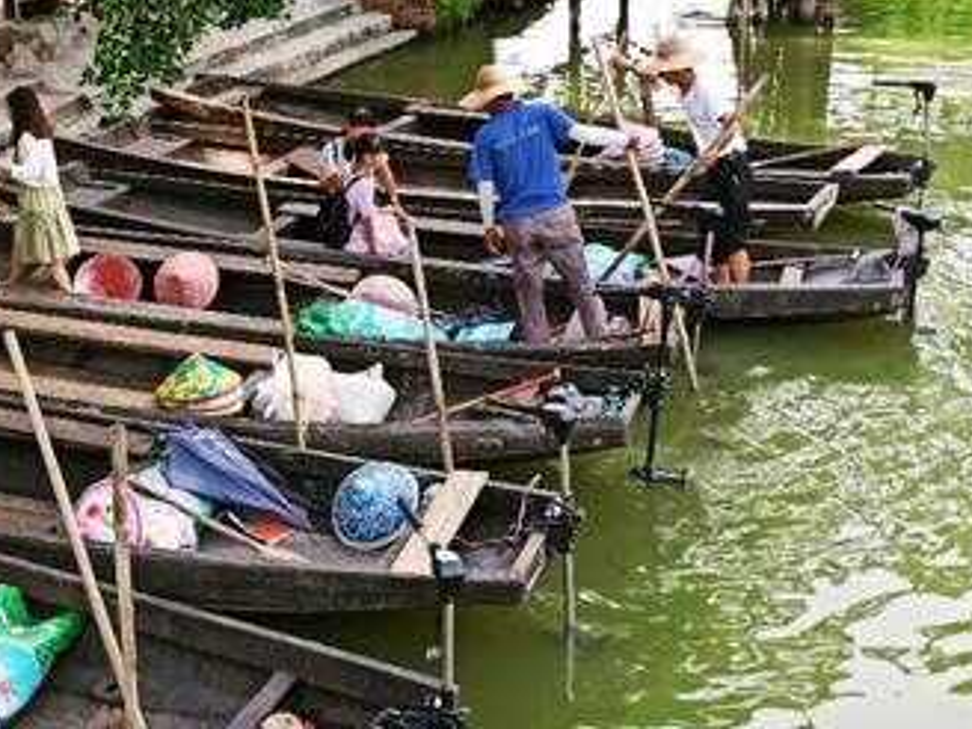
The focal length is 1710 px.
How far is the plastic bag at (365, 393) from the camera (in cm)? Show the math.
Edge pixels: (377, 363), (377, 424)
True size ≈ 28.6 cm
Size in the image = 424 − 363 = 61 px
Distance from the camera = focal length × true size ÷ size in the image = 1710 × 28.6 ÷ 61 = 801.7 cm
